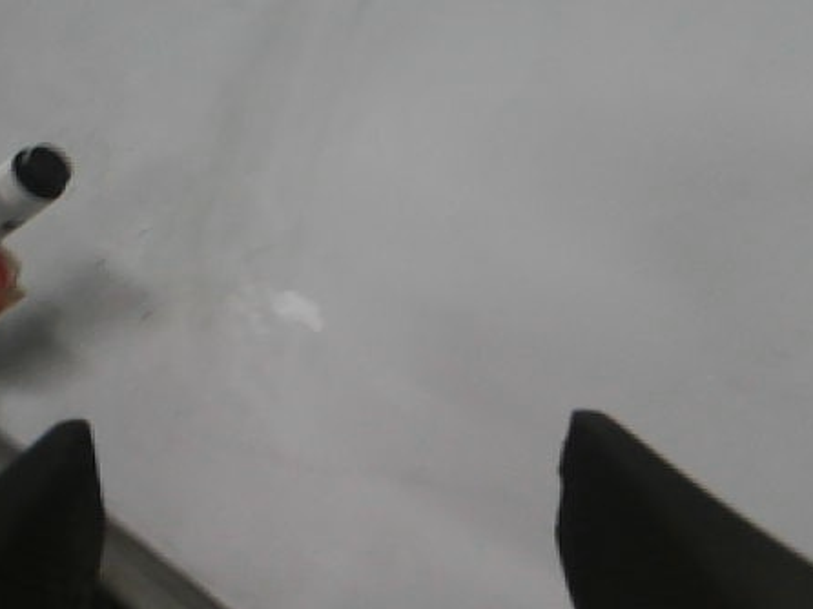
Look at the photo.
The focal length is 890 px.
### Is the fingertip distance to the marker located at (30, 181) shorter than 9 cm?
No.

